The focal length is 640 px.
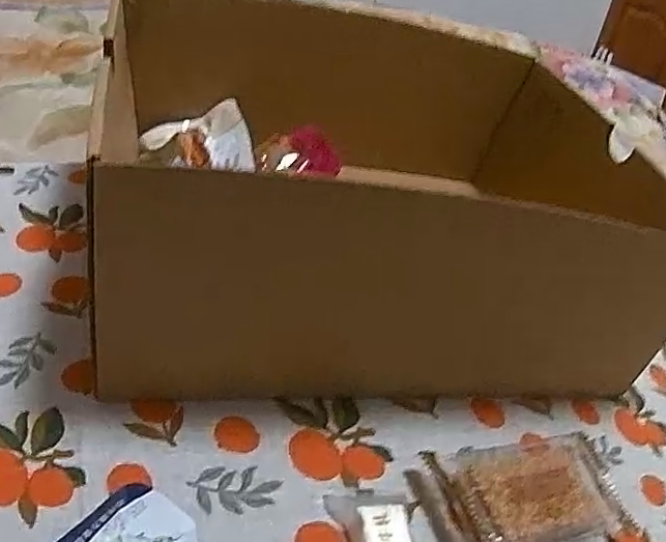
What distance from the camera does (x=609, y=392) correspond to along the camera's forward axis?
36.0 centimetres

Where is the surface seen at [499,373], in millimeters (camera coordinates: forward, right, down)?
(318, 86, 49)

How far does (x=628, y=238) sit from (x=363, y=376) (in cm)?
14.0

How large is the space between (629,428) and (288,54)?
1.060 ft

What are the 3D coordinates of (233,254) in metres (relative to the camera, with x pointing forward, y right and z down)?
(0.227, -0.035, -0.006)

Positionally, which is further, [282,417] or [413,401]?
[413,401]

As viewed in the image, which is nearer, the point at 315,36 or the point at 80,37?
the point at 315,36

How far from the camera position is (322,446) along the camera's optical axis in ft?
0.918

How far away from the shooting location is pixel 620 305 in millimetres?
300

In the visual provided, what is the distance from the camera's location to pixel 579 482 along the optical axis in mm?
280

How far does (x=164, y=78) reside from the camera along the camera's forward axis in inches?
16.13

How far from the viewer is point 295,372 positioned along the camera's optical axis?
0.924ft

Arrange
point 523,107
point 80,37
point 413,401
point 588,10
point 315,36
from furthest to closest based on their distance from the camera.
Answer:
point 588,10
point 80,37
point 523,107
point 315,36
point 413,401

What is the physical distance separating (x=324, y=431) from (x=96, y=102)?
0.174 meters

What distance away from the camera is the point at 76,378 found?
0.273 meters

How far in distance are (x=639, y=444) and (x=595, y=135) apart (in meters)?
0.200

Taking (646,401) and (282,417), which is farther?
(646,401)

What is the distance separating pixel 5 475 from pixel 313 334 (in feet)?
0.464

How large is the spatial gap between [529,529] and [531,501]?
16 mm

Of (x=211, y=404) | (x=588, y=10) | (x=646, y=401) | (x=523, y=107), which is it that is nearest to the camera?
(x=211, y=404)

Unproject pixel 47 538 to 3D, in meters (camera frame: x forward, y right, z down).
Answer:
(0.208, -0.108, 0.098)

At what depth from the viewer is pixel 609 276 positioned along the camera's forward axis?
282mm

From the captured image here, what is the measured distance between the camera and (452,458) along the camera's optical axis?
0.273 metres
